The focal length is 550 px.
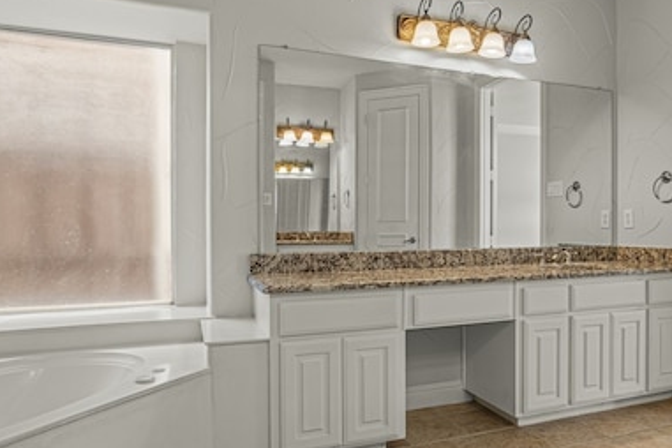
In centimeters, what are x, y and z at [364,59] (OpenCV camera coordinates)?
(16, -86, 290)

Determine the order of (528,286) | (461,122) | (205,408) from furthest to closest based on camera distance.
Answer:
(461,122) > (528,286) > (205,408)

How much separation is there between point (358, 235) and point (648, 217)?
1764 millimetres

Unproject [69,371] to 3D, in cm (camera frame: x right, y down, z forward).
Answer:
(-107, 61, 239)

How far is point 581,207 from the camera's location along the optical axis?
10.9 ft

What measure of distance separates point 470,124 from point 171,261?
182cm

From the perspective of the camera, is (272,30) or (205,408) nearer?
(205,408)

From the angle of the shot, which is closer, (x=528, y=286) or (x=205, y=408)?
(x=205, y=408)

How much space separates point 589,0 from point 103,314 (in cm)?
334

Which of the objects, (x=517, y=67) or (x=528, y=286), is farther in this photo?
(x=517, y=67)

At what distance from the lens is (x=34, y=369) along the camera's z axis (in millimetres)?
2359

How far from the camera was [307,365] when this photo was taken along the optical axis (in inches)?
88.8

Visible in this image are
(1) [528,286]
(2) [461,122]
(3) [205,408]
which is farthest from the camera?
(2) [461,122]

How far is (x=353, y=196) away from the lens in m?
2.91

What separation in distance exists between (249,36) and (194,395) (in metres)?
1.68

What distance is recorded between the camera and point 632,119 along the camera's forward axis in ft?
10.6

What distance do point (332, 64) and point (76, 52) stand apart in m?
1.34

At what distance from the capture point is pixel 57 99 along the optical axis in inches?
120

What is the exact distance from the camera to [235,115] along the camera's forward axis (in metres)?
2.73

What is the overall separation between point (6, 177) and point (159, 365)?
1.45 metres

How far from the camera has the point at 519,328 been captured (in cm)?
257

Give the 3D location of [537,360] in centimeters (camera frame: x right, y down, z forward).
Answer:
(100, 68, 260)

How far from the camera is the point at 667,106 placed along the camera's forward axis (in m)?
2.98
